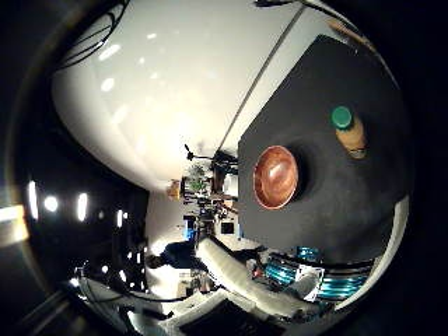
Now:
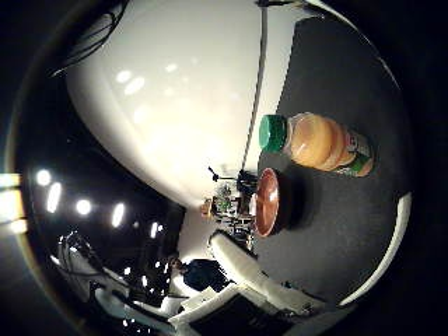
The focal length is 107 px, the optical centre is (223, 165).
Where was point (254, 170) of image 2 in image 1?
[231, 150]
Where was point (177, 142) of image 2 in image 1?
[151, 114]
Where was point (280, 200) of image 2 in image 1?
[298, 173]
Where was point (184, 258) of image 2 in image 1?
[154, 244]
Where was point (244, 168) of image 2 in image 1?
[221, 148]
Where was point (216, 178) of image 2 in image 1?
[191, 157]
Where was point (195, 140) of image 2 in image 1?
[174, 113]
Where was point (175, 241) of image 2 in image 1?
[142, 227]
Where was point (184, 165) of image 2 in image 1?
[154, 143]
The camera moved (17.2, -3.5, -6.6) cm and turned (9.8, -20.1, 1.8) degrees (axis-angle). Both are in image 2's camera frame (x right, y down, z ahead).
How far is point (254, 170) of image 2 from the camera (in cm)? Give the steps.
Match in image 1: (231, 150)
Lens distortion: small
Without the rotation = (231, 150) rotated by (-9.8, 20.1, -1.8) degrees = (271, 167)
Shift in x = 271 − 254 = 17 px
Pixels from centre = 271 − 223 = 48 px
Depth = (focal length × move right − pixels from centre × move ahead) ÷ shift = (107 × 17.2 − 48 × (-6.6)) ÷ 17 = (1840.4 − (-316.8)) ÷ 17 = 2157.2 ÷ 17 = 126.9 cm
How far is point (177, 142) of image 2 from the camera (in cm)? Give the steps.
Match in image 1: (151, 114)
Lens distortion: too large to triangulate
Depth ≈ 112.8 cm
